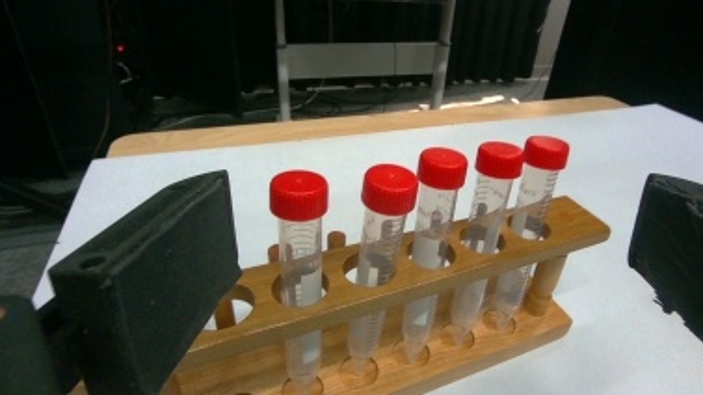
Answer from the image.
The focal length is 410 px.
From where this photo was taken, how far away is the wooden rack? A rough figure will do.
About 20 centimeters.

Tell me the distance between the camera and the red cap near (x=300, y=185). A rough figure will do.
About 14 centimeters.

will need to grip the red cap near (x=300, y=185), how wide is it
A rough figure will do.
It measures about 2 centimeters.

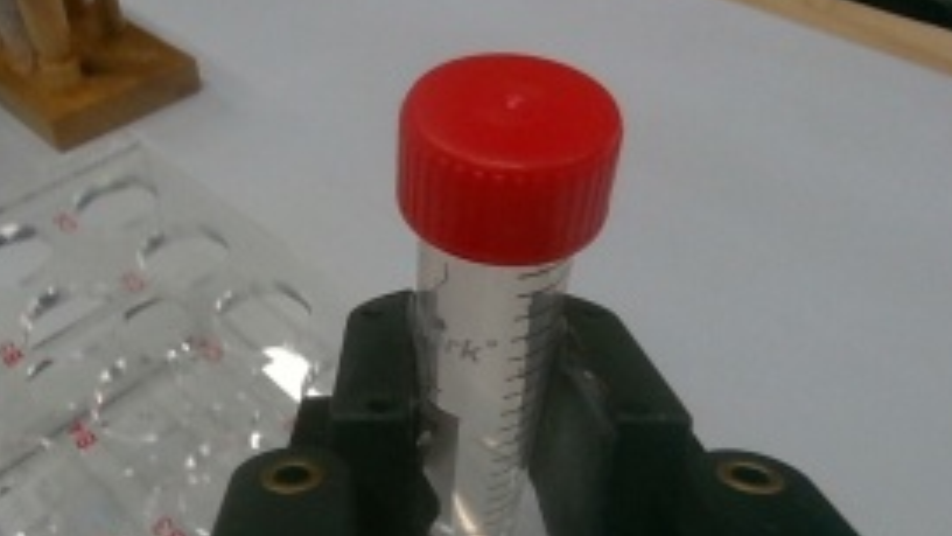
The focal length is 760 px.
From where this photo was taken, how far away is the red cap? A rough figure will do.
About 6 centimeters.

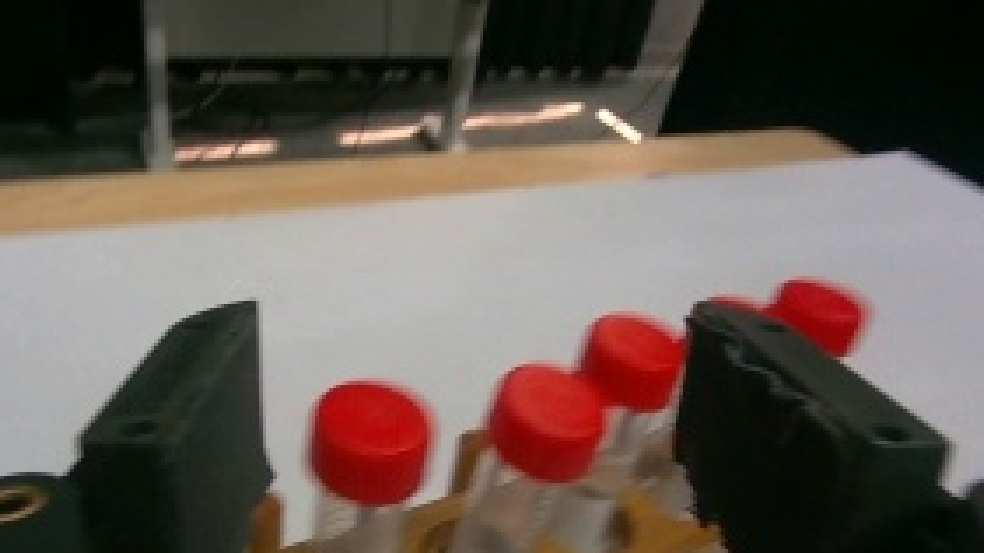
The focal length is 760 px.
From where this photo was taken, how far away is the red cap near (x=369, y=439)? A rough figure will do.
About 12 centimeters.

